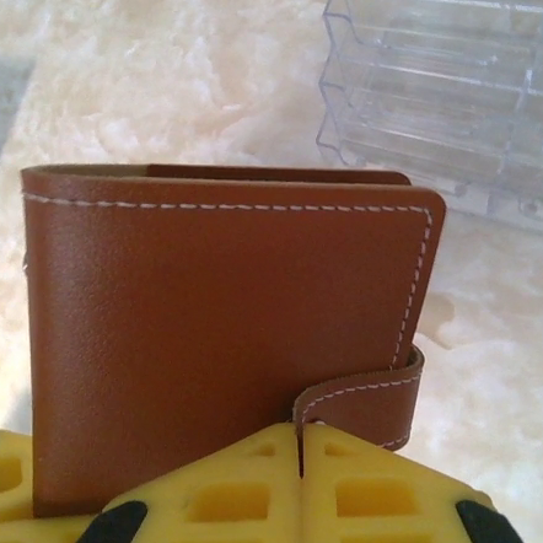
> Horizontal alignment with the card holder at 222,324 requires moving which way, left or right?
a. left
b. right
a
